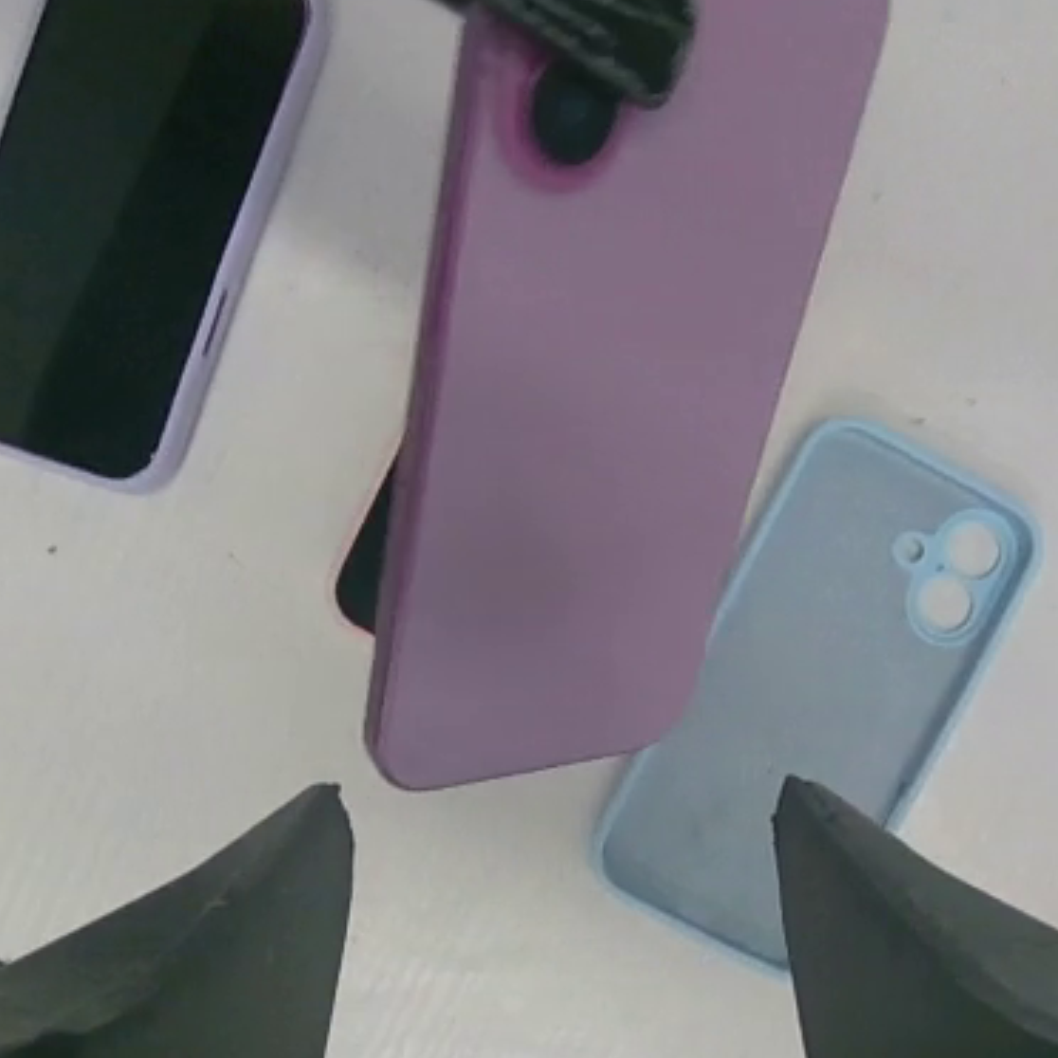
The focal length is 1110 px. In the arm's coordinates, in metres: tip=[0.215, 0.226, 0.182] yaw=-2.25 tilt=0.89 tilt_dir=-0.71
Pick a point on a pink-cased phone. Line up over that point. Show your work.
Pink-cased phone: at (621, 254)
Spot straight below the gripper: (557, 767)
Offset right in the image ~ 0.009 m
Offset up in the image ~ 0.079 m
Image right, in the arm's axes = (cos(yaw), sin(yaw)) = (cos(-2.25), sin(-2.25)) = (-0.628, -0.778)
Image up, in the arm's axes = (-sin(yaw), cos(yaw)) = (0.778, -0.628)
Move = offset right * image right + offset up * image up = 0.009 * (-0.628, -0.778) + 0.079 * (0.778, -0.628) = (0.056, -0.057) m
Goal = tip + move = (0.215, 0.226) + (0.056, -0.057) = (0.271, 0.169) m
Length of the move = sqrt(0.056**2 + (-0.057)**2) = 0.080 m
Lined up before the move (within 0.02 m)? 0.080 >= 0.02, so no
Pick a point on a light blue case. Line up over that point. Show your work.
Light blue case: at (837, 672)
Spot straight below the gripper: (557, 767)
Offset right in the image ~ 0.082 m
Offset up in the image ~ 0.018 m
Image right, in the arm's axes = (cos(yaw), sin(yaw)) = (cos(-2.25), sin(-2.25)) = (-0.628, -0.778)
Image up, in the arm's axes = (-sin(yaw), cos(yaw)) = (0.778, -0.628)
Move = offset right * image right + offset up * image up = 0.082 * (-0.628, -0.778) + 0.018 * (0.778, -0.628) = (-0.037, -0.075) m
Goal = tip + move = (0.215, 0.226) + (-0.037, -0.075) = (0.178, 0.151) m
Length of the move = sqrt((-0.037)**2 + (-0.075)**2) = 0.084 m
Lined up before the move (within 0.02 m)? 0.084 >= 0.02, so no
